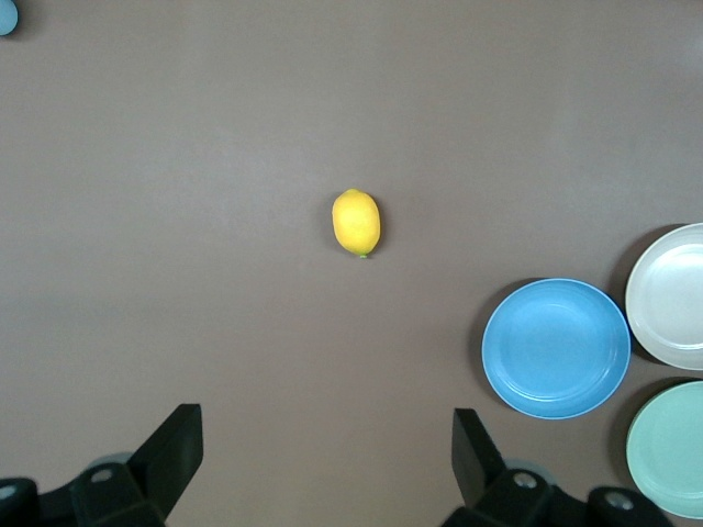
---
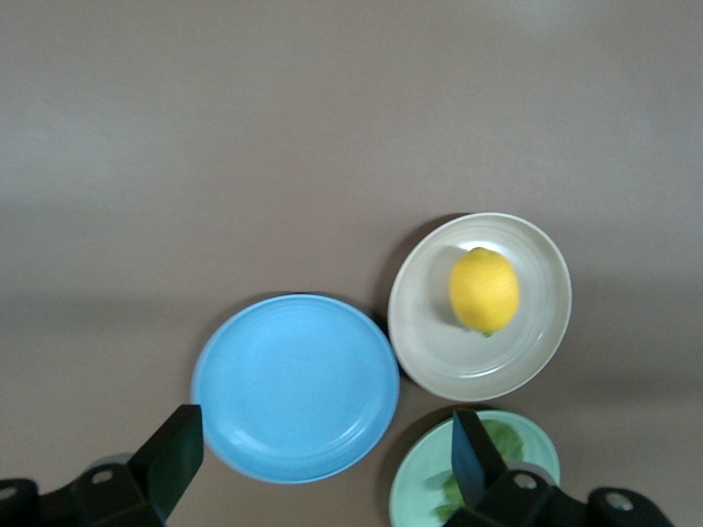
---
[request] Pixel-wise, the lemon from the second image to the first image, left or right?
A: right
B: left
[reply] B: left
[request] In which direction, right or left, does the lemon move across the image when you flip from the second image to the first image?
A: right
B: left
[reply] B: left
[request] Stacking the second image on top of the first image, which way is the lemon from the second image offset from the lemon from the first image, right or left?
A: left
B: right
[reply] B: right
